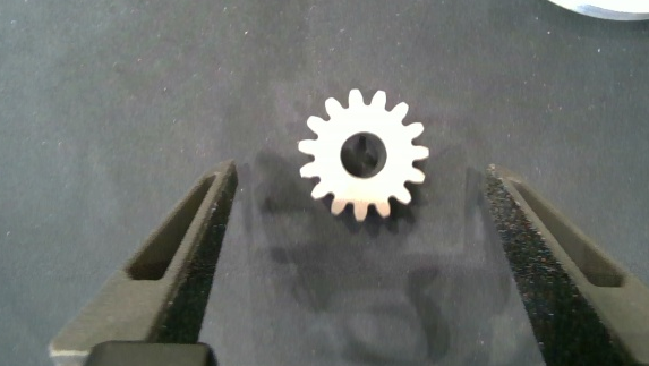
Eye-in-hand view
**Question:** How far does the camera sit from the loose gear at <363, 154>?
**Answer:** 144 mm

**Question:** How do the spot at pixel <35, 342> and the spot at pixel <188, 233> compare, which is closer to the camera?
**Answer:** The spot at pixel <188, 233>

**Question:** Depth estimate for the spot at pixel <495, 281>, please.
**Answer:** 150 mm

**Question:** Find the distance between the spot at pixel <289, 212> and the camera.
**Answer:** 147 mm

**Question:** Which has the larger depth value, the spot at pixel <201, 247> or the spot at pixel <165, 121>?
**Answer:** The spot at pixel <165, 121>

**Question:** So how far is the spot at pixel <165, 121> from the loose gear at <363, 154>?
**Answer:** 77 mm

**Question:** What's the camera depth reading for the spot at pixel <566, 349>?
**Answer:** 79 mm

